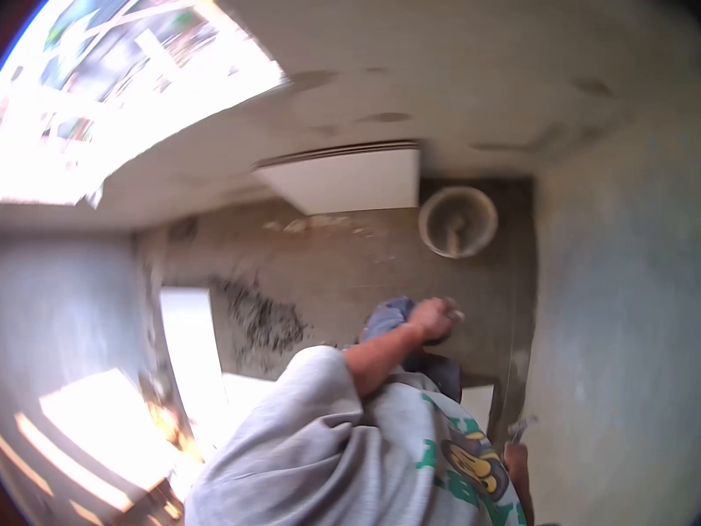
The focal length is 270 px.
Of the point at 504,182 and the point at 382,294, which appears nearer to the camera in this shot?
the point at 504,182

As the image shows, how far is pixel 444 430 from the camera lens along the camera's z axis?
0.923 feet

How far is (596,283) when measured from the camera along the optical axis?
54.2cm

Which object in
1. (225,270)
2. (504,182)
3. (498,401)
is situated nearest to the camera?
(504,182)

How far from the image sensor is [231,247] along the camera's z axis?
143.0cm

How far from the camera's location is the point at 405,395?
0.352m

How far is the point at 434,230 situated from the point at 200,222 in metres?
1.318

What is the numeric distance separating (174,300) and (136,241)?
54.9cm

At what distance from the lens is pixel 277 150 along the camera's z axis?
73.9cm

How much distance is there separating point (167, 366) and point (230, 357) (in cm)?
77.5

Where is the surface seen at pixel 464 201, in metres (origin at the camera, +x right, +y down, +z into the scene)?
(0.432, -0.237, 0.952)

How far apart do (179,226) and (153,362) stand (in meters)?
1.170

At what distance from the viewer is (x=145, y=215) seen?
1278mm

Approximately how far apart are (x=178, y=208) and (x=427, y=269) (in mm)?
1344

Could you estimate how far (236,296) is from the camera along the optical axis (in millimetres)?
1396

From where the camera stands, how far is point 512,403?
107.6 centimetres

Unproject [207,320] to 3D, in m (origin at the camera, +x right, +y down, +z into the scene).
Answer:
(-0.874, 0.339, 1.448)

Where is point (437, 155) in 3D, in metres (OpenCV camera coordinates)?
(0.298, -0.376, 0.853)

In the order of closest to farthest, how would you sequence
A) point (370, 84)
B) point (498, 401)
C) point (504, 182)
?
point (370, 84), point (504, 182), point (498, 401)

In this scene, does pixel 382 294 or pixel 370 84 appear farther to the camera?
pixel 382 294

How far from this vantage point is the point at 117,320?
155.1 centimetres

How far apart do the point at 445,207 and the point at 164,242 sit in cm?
175.3

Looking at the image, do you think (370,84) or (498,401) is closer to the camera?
(370,84)
